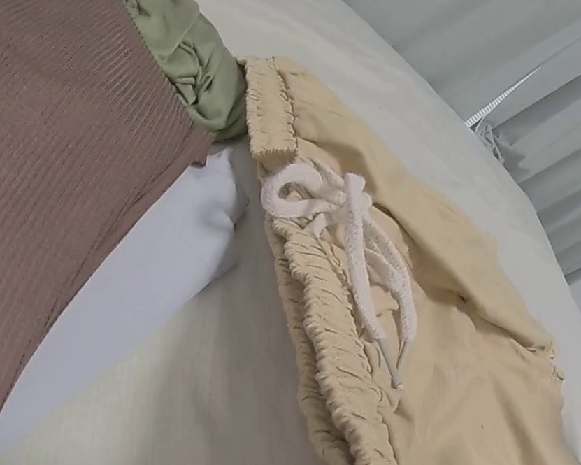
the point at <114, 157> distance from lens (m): 0.144
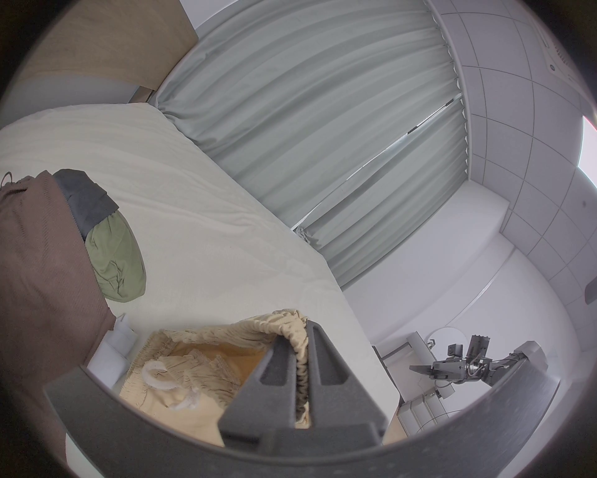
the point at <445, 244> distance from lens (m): 1.746
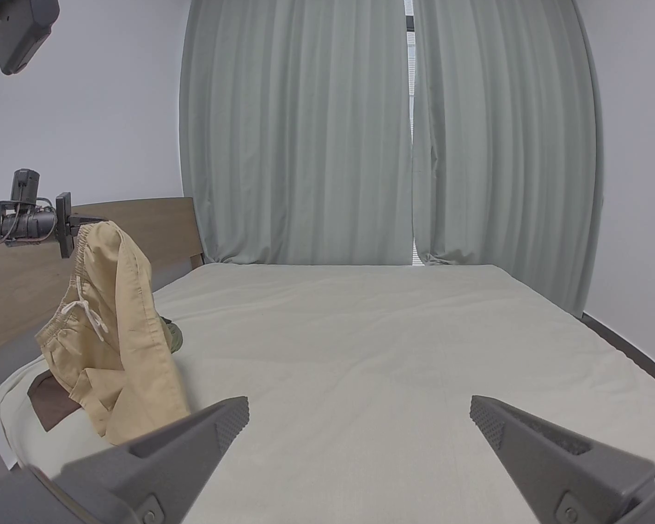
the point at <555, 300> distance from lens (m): 1.192
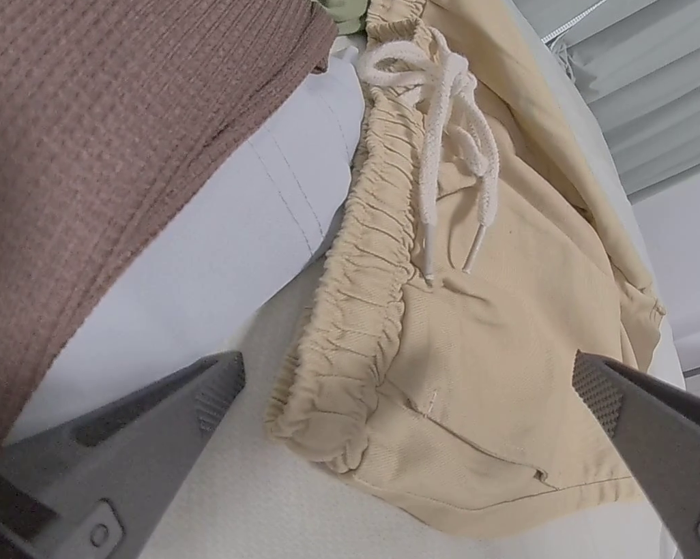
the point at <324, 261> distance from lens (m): 0.110
